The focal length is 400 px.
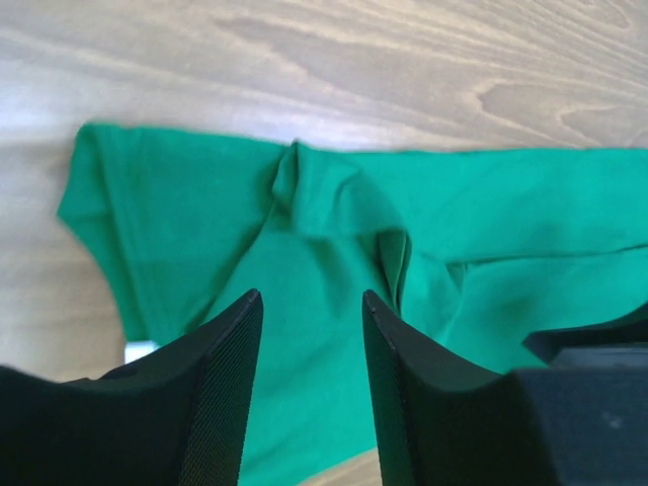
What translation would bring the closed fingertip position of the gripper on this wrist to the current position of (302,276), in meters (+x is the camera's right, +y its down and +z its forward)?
(-0.008, -0.002, 0.079)

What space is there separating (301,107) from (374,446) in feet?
0.747

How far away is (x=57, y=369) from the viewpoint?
0.182m

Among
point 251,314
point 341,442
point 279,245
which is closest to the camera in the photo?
point 251,314

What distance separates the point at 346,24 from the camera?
0.223 m

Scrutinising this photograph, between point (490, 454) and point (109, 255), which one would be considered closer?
point (490, 454)

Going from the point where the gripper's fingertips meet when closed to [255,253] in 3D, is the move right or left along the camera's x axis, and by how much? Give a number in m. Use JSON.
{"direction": "left", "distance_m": 0.031}

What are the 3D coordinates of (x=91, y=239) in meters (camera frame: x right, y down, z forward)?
(-0.105, -0.004, 0.176)

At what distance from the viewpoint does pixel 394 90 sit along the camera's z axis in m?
0.247

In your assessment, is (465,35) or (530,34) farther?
(530,34)

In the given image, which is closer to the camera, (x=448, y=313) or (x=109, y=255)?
(x=109, y=255)

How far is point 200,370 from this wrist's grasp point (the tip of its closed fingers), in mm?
72

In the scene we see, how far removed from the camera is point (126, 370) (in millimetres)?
76

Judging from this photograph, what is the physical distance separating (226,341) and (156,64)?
14.4cm

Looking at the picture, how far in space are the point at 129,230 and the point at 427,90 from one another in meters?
0.201

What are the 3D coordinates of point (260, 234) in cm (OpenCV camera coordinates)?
(-3.5, -0.7, 21.1)

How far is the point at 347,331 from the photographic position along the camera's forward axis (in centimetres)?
25.2

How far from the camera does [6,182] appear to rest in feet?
0.525

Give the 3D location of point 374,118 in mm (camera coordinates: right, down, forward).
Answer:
(29, -79, 243)

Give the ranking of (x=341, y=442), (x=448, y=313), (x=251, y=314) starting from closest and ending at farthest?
1. (x=251, y=314)
2. (x=341, y=442)
3. (x=448, y=313)

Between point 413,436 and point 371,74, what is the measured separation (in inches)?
8.60

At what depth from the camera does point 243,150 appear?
0.201m

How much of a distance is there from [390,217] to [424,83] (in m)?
0.104

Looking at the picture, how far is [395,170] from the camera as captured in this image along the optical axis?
247 mm

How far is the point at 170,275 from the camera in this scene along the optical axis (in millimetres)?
193

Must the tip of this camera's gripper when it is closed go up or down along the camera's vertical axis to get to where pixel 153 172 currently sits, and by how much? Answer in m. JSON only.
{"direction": "up", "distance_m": 0.053}

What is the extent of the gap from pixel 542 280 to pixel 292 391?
0.833ft
